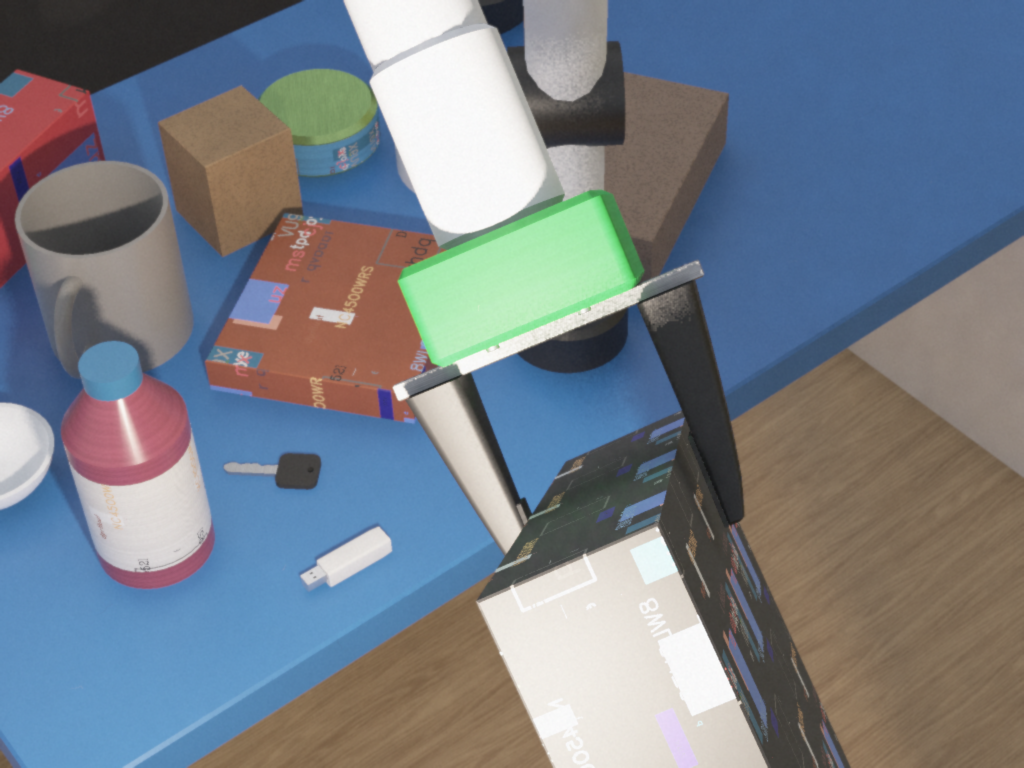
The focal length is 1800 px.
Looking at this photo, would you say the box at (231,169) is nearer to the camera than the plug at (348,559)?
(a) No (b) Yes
a

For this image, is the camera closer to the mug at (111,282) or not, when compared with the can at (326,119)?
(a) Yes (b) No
a

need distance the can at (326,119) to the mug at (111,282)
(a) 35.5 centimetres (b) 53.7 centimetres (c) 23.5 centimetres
c

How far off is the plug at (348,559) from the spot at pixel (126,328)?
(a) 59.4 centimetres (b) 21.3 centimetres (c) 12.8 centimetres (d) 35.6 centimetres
b

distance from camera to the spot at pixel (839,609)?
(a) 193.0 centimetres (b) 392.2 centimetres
a

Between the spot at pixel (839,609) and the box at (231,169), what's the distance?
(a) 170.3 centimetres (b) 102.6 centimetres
b

